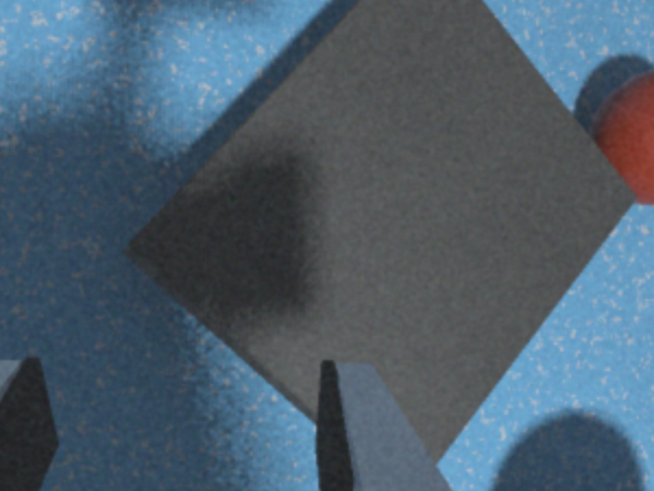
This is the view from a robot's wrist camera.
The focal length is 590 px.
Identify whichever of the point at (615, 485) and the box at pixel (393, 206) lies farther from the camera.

The point at (615, 485) is the farther one.

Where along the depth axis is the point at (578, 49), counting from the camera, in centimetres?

I'd estimate 29.9 cm.

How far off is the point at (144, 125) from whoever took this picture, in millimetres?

About 220 mm from the camera.

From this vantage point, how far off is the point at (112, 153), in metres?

I'd say 0.215 m.

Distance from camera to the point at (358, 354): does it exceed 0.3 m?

No.

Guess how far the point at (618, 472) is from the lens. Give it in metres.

It's roughly 0.295 m from the lens.

